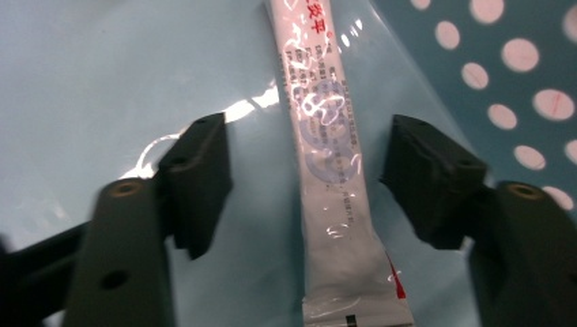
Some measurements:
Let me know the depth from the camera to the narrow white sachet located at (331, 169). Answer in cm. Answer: The camera is 9.0 cm from the narrow white sachet located at (331, 169).
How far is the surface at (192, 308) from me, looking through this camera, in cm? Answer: Maybe 10.5 cm.
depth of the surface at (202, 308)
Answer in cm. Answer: I'd estimate 10.5 cm.
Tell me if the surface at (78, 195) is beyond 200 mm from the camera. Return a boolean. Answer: False
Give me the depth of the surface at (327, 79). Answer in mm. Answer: About 89 mm.
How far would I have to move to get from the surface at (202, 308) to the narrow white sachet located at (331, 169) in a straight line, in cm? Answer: Approximately 6.8 cm.
